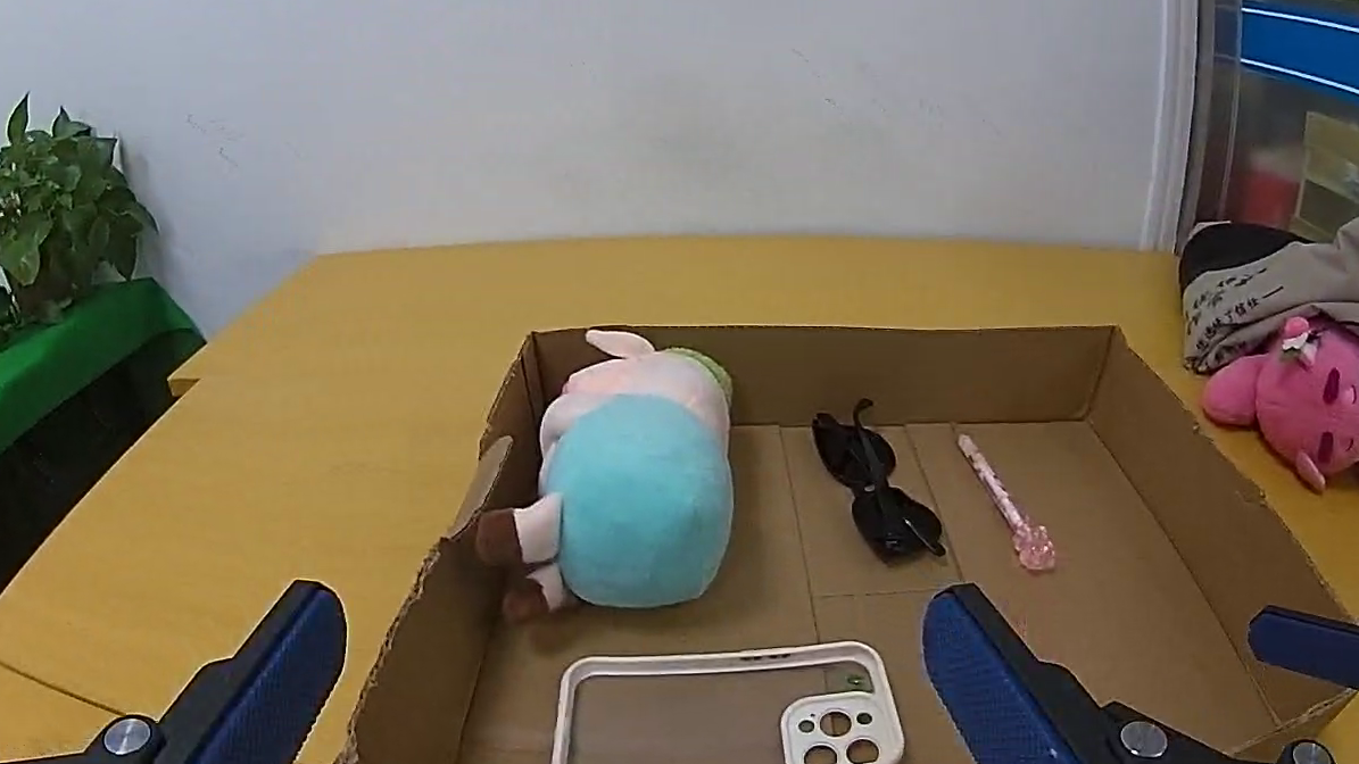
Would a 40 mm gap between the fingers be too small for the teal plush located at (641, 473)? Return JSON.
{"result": true}
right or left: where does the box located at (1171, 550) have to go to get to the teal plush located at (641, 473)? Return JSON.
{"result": "left"}
